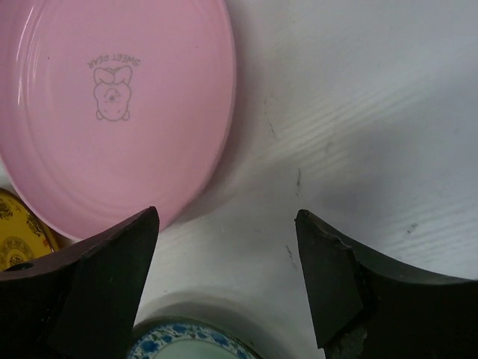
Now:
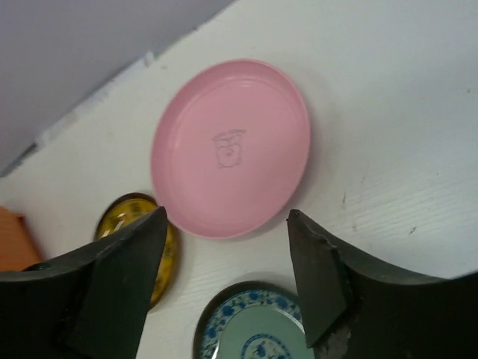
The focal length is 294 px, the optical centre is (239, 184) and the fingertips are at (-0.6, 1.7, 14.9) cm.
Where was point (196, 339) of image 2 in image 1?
out of view
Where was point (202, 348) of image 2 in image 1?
out of view
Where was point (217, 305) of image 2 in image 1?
[134, 342]
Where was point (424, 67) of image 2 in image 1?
out of view
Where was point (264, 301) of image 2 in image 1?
[196, 335]
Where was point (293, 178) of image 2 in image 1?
[213, 143]
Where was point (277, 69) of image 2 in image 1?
out of view
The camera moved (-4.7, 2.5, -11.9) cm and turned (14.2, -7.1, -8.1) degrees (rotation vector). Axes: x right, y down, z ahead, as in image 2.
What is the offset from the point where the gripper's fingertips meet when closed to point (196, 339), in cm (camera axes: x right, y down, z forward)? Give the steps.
Match in image 1: out of view, so can't triangulate
Depth by eye ≈ 30.3 cm
Right of the camera ≈ -4.5 cm
Down from the camera ≈ 16.2 cm
Offset = (right, down, depth) - fingertips = (-4.5, 16.2, 30.3) - (-0.6, 1.7, 14.9) = (-3.9, 14.5, 15.4) cm
Between the fingers? no
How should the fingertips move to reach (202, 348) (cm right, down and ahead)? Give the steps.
Match in image 1: out of view, so can't triangulate
Depth by eye ≈ 30.1 cm
Right of the camera ≈ -3.9 cm
Down from the camera ≈ 17.0 cm
Offset = (right, down, depth) - fingertips = (-3.9, 17.0, 30.1) - (-0.6, 1.7, 14.9) = (-3.3, 15.3, 15.2) cm
Between the fingers? no
